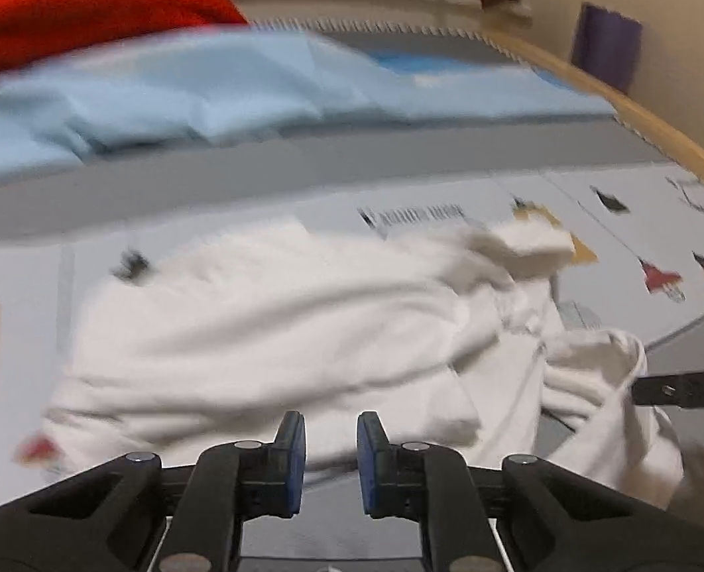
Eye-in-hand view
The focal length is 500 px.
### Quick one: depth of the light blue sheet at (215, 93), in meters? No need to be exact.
roughly 0.61 meters

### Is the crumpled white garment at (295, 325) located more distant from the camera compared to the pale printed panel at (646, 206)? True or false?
false

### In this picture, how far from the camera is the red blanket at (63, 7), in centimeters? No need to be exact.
roughly 49 centimeters

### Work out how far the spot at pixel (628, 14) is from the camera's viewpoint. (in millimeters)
roughly 1158 millimeters

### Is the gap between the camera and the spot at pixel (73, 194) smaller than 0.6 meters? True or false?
true

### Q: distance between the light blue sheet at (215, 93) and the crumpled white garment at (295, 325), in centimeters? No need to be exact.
roughly 43 centimeters

